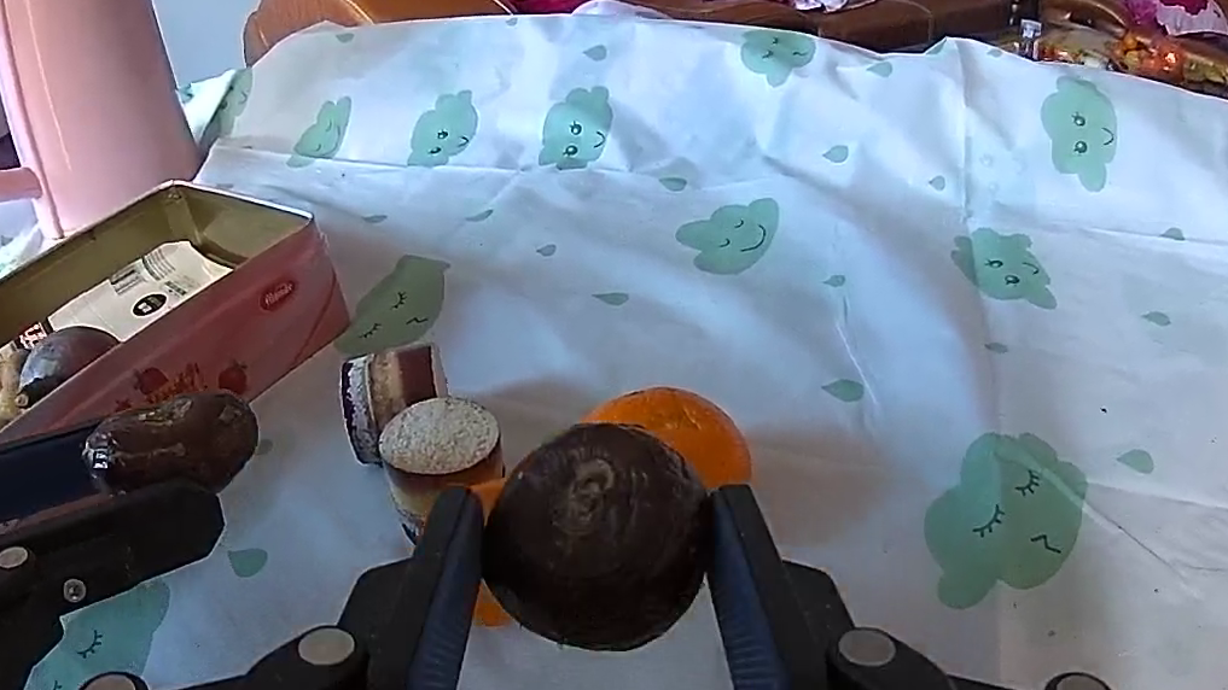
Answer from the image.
If the pink kettle were pushed directly away from the centre of the photo, which way would it move in the image, right or left?
Left.
If every pixel's x were replaced by width minus x, which side would the pink kettle land on, right or left?
Right.
